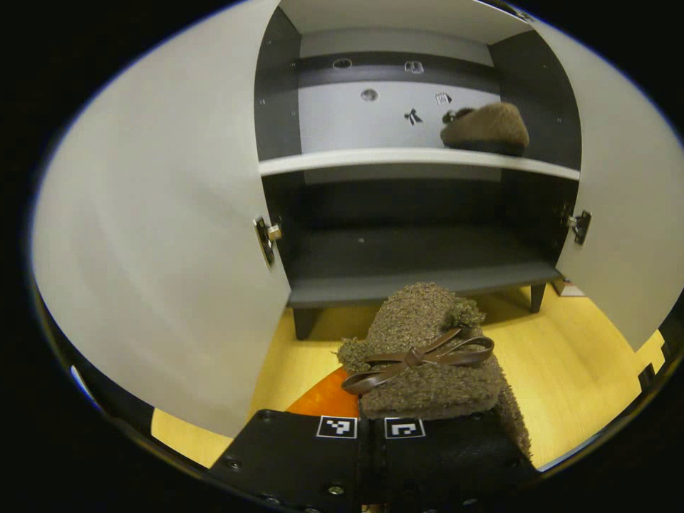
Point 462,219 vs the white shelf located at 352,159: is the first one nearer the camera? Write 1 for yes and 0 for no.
0

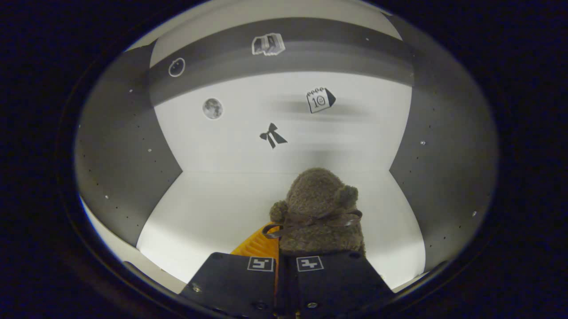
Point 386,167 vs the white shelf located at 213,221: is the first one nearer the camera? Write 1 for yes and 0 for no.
0

